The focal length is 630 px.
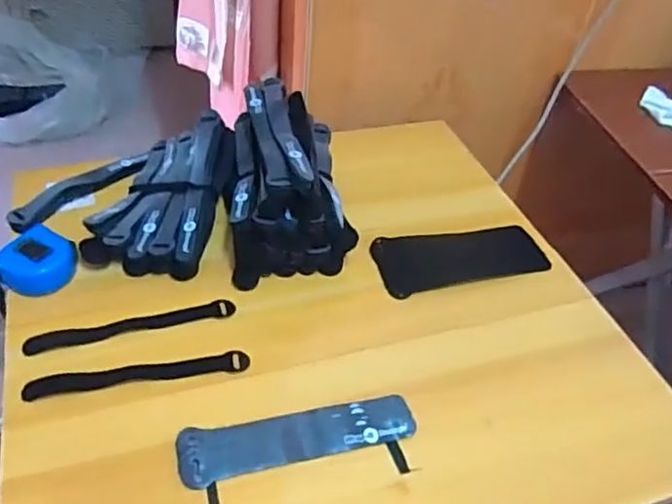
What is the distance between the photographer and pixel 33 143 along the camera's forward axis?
161.5cm

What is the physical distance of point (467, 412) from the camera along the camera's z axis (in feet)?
1.84

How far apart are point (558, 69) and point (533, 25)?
9.2 cm

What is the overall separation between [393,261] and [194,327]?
22.8 centimetres

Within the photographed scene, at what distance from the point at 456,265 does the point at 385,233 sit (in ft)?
0.29

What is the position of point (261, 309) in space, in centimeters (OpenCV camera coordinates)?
(-7.7, 5.9, 64.1)

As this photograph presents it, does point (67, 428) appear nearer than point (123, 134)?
Yes

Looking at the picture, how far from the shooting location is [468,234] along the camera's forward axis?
0.74 m

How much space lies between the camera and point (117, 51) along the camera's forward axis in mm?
1986

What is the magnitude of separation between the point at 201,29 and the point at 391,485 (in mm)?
823

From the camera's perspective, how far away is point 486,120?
3.489 feet

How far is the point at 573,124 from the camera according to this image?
1.19 m

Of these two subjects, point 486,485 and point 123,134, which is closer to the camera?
point 486,485

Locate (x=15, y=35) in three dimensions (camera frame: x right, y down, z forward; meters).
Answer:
(-0.982, -0.662, 1.906)

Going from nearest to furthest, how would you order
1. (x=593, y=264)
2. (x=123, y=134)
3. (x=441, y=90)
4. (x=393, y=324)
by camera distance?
(x=393, y=324) < (x=441, y=90) < (x=593, y=264) < (x=123, y=134)

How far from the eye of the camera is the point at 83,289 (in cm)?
64.0

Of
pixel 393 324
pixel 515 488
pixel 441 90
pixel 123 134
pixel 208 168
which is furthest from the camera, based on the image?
pixel 123 134

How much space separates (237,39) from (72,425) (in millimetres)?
652

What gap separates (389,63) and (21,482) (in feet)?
2.36

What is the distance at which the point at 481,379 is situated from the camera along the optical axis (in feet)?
1.92

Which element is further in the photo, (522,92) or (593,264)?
(593,264)

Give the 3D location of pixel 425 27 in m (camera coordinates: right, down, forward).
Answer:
(0.131, -0.329, 0.920)

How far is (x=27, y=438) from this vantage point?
1.666 feet
